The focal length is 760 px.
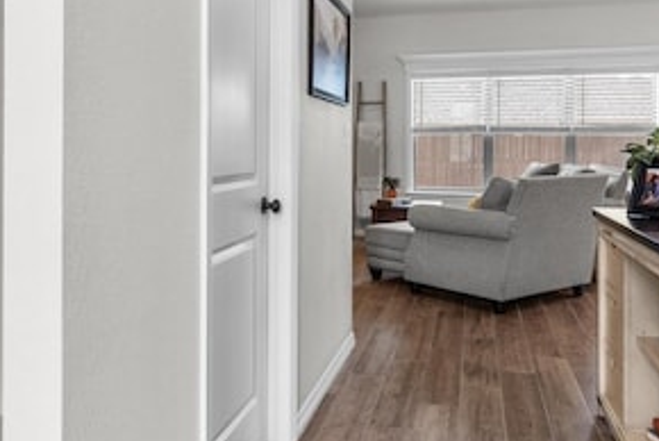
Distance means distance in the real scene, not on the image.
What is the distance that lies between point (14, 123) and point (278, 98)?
1.53 meters

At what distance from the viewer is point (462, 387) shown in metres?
3.49

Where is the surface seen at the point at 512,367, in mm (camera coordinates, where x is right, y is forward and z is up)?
(881, 3857, -718)

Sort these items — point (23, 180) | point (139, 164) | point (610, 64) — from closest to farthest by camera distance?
point (23, 180)
point (139, 164)
point (610, 64)

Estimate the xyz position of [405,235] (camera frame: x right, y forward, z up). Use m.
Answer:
(0.57, 5.96, -0.11)

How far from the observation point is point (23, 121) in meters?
1.11

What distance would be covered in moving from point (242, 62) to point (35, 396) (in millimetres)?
1405

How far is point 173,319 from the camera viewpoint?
5.29 ft

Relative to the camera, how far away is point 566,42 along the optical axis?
8.36 metres

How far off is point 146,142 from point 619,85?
25.7 ft

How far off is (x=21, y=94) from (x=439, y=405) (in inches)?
98.0

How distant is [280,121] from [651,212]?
4.40 feet

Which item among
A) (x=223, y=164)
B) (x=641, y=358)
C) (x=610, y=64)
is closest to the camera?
(x=223, y=164)

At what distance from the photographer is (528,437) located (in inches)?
114

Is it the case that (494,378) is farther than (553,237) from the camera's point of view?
No

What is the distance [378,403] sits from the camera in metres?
3.22

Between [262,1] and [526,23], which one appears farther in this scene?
[526,23]

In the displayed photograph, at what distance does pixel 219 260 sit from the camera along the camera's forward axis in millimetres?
2132

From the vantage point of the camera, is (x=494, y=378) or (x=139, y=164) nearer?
(x=139, y=164)

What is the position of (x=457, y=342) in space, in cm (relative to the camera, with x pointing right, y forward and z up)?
(70, 432, -67)

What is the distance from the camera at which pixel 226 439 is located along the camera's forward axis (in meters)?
2.23

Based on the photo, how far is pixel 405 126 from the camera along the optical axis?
29.1 feet

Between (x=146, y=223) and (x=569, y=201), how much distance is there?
431 centimetres
